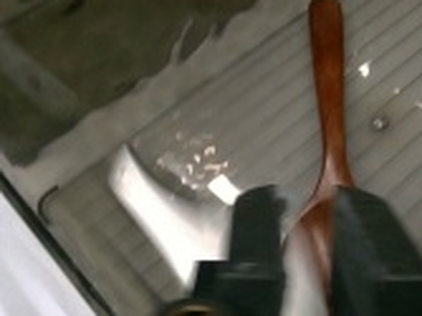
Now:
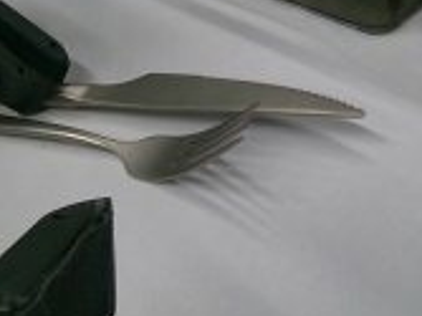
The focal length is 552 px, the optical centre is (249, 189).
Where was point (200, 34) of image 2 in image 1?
out of view
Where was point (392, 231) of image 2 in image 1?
out of view
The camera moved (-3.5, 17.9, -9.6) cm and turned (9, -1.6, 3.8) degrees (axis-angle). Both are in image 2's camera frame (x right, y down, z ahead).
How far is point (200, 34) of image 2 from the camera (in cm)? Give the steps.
Same point in image 1: out of view, so can't triangulate
Depth: about 26.1 cm
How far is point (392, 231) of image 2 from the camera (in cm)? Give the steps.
Same point in image 1: out of view, so can't triangulate
Depth: about 16.7 cm
